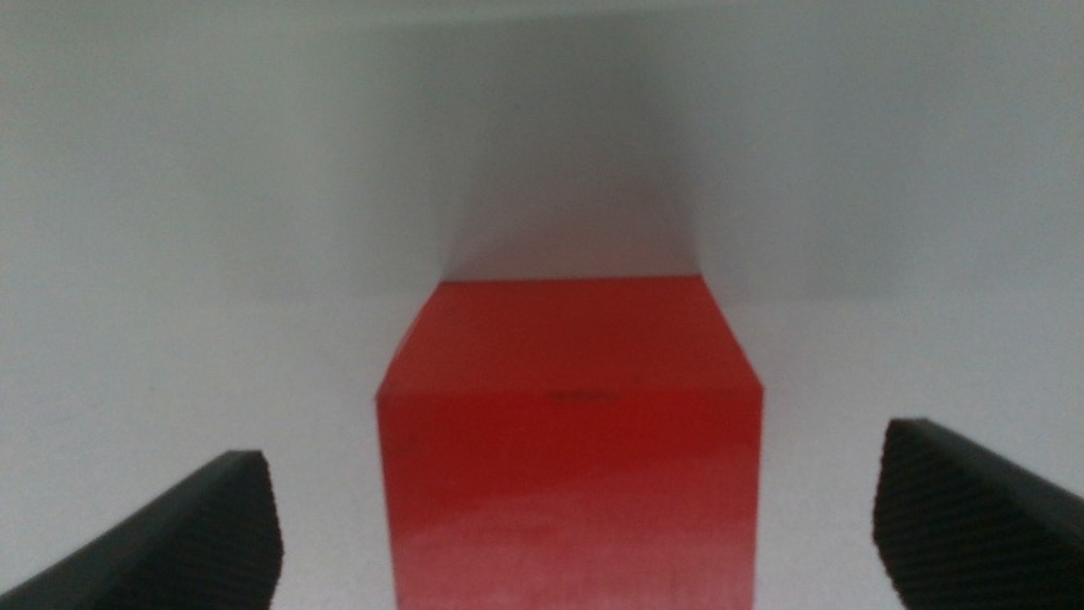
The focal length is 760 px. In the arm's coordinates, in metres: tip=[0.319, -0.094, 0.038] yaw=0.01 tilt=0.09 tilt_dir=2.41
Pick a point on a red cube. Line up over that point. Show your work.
Red cube: at (568, 422)
Going straight down, the gripper lands at: (574, 493)
Gap right in the image ≈ 0.000 m
Gap up in the image ≈ 0.018 m
Image right, in the arm's axes = (cos(yaw), sin(yaw)) = (cos(0.01), sin(0.01)) = (1.000, 0.010)
Image up, in the arm's axes = (-sin(yaw), cos(yaw)) = (-0.010, 1.000)
Move = gap right · image right + gap up · image up = 0.000 · (1.000, 0.010) + 0.018 · (-0.010, 1.000) = (0.000, 0.018) m
New position = tip + move = (0.319, -0.094) + (0.000, 0.018) = (0.319, -0.076) m
Distance to move = √(0.000² + 0.018²) = 0.018 m
Lined up before the move (within 0.02 m)? 0.018 < 0.02, so yes
